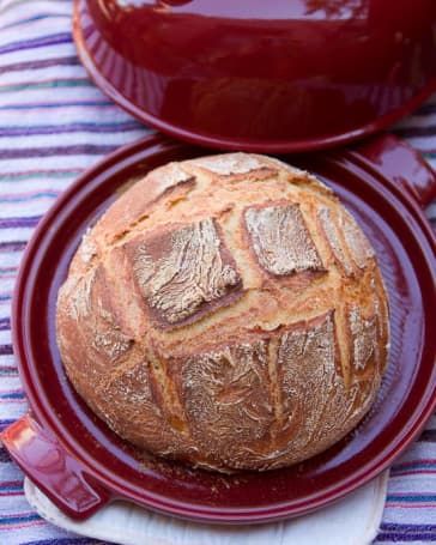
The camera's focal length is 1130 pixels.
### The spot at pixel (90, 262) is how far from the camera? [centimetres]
82.6 cm.

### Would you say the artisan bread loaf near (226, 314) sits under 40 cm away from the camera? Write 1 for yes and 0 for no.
0

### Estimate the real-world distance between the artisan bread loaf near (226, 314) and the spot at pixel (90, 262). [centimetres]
11.7 cm.

